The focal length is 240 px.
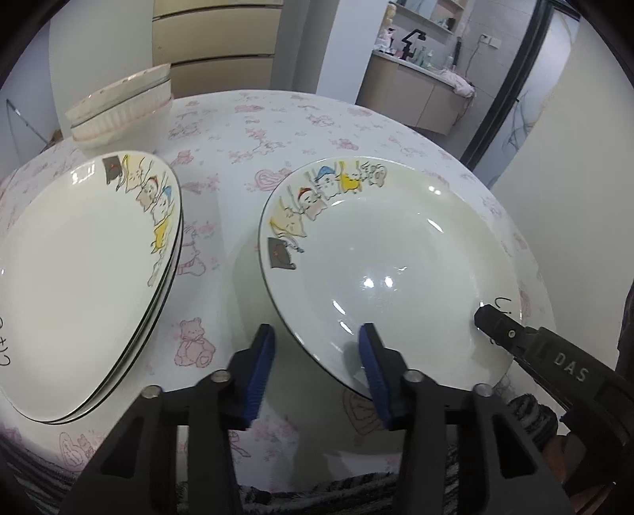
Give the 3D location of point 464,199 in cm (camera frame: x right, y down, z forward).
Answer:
(19.7, -9.1, 27.2)

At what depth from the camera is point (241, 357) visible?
8.9cm

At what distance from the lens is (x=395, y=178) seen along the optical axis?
21.0cm

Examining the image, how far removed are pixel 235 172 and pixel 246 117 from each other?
0.464 ft

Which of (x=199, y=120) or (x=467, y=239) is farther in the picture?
(x=199, y=120)

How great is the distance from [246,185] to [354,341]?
0.155 meters

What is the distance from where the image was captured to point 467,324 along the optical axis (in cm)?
15.1

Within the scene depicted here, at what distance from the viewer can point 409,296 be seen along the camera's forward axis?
0.161 m

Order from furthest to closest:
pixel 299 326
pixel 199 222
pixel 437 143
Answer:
pixel 437 143, pixel 199 222, pixel 299 326

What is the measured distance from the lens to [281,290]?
0.378 feet

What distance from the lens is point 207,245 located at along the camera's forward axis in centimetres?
15.5

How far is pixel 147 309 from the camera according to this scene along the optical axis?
0.085 meters

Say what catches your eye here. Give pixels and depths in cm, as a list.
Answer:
- counter (413,89): 106.6 cm
- single plate (396,253): 18.1 cm

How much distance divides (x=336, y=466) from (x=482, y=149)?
205.3 centimetres

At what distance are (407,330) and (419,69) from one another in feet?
4.922

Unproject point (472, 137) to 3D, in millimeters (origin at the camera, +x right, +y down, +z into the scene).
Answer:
(1184, -988, 1377)

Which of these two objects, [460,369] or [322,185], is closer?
[460,369]

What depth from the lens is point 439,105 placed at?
47.26 inches
